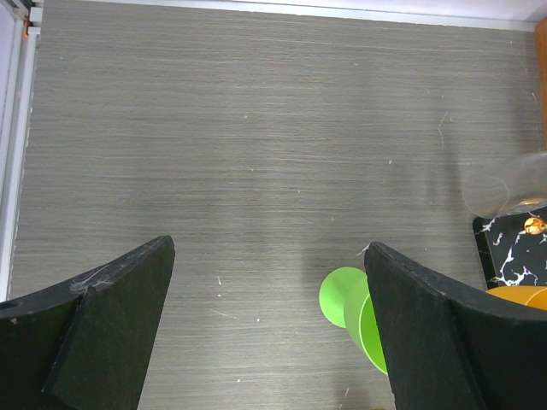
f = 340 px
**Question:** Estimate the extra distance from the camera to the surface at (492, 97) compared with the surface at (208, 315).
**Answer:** 7.5 centimetres

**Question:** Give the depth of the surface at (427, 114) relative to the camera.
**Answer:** 46.3 centimetres

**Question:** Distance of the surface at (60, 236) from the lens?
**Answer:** 39.8 centimetres

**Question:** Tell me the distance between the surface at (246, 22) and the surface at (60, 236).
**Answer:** 36.8 centimetres

